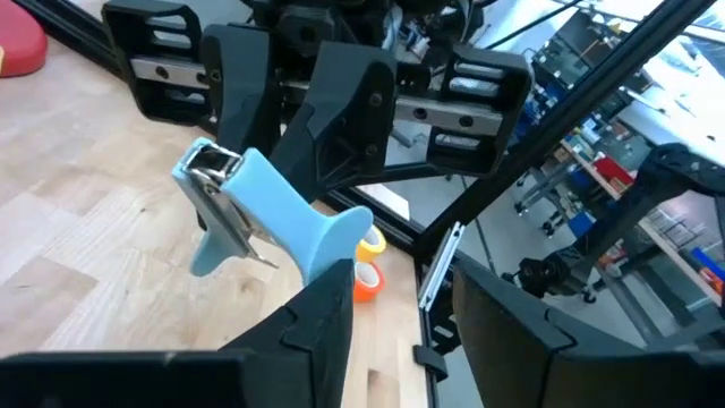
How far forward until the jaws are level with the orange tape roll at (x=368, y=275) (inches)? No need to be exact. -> 13 in along the approach axis.
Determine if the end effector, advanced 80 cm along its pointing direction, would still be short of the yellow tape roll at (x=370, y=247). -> Nope
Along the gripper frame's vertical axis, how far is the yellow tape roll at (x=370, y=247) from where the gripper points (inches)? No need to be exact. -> Move 7 in down.
